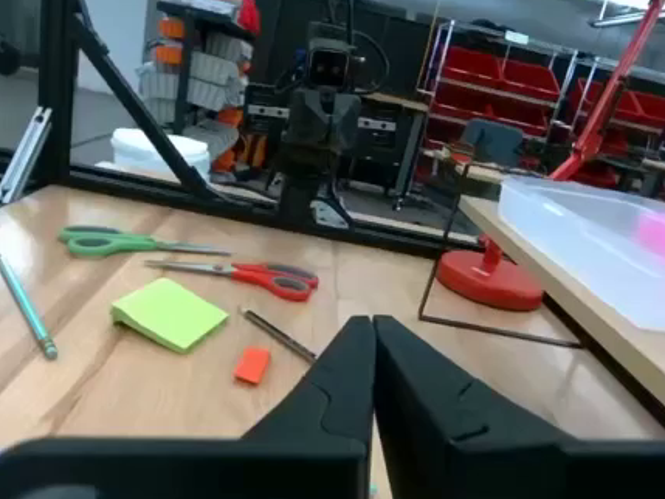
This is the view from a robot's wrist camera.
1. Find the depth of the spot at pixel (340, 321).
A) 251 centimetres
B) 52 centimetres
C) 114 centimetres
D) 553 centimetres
B
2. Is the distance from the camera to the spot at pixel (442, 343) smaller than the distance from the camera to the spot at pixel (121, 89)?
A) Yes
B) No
A
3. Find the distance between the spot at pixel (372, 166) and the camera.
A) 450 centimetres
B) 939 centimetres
A
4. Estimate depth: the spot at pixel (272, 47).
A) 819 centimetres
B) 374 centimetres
B
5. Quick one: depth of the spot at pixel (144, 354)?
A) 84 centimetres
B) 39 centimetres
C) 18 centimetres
B
